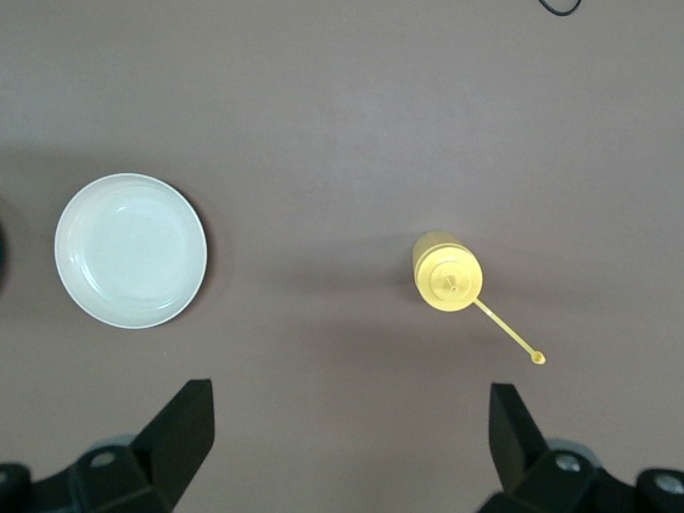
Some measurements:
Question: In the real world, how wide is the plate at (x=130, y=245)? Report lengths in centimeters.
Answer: That'd be about 19.5 cm.

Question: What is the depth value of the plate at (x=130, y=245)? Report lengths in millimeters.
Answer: 610 mm.

